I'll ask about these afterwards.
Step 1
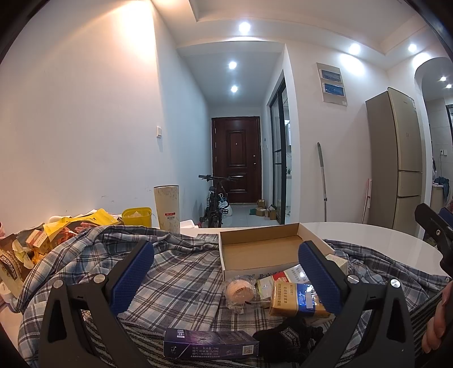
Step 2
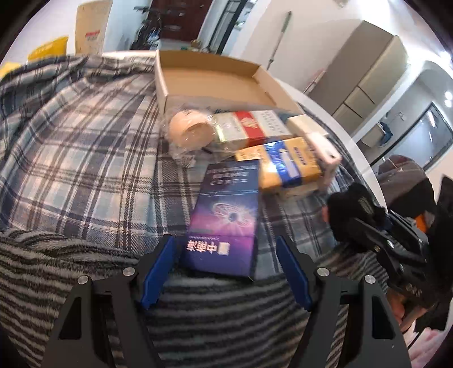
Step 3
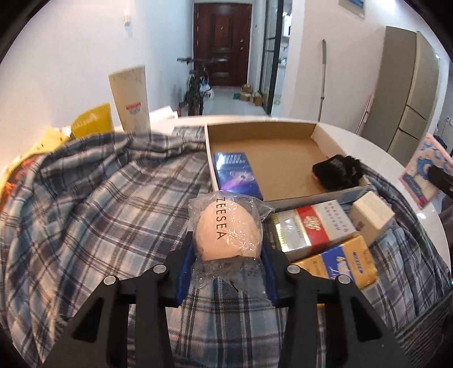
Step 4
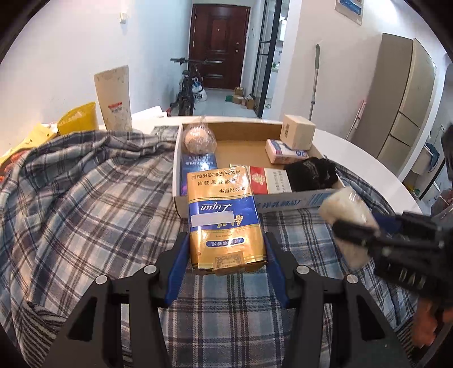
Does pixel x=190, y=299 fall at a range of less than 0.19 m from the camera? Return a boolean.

True

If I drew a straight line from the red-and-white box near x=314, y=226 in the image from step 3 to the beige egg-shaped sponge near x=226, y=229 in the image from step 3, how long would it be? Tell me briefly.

Straight line: 0.11 m.

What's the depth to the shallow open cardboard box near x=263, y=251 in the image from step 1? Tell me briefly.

It's 0.41 m away.

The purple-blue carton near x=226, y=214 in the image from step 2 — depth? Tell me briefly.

Around 0.12 m.

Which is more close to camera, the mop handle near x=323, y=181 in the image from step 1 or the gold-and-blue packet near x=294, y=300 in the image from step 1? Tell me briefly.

The gold-and-blue packet is closer to the camera.

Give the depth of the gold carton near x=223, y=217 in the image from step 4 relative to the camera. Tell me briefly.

Approximately 0.12 m.

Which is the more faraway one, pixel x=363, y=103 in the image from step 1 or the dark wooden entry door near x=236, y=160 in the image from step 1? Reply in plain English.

Looks like the dark wooden entry door near x=236, y=160 in the image from step 1.

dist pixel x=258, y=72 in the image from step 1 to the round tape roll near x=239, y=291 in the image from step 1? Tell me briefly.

It comes to 2.84 m.

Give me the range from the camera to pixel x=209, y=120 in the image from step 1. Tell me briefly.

Looks like 3.96 m.

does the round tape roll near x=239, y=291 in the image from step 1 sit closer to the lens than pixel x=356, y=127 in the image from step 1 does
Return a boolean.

True

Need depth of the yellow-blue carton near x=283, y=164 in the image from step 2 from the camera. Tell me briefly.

Approximately 0.17 m.

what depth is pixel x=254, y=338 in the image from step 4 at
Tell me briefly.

About 0.12 m.

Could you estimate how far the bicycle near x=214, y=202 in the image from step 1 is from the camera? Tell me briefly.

Roughly 2.60 m from the viewpoint.

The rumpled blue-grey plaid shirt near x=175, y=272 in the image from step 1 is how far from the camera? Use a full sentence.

The rumpled blue-grey plaid shirt near x=175, y=272 in the image from step 1 sits about 0.33 m away.

